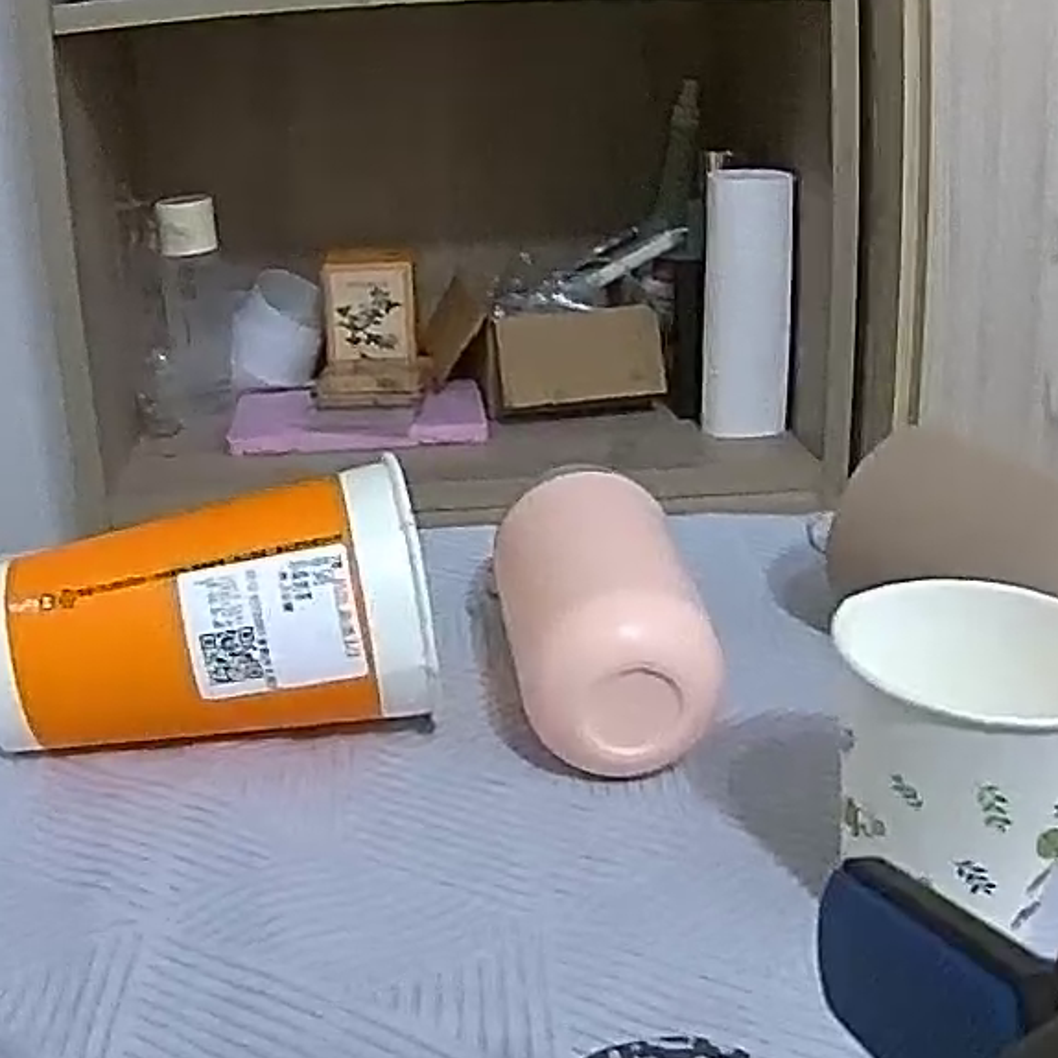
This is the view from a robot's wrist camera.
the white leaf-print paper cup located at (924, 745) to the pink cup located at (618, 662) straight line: 0.110 m.
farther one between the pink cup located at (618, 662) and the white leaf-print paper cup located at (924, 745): The pink cup.
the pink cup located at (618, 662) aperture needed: 0.057 m.
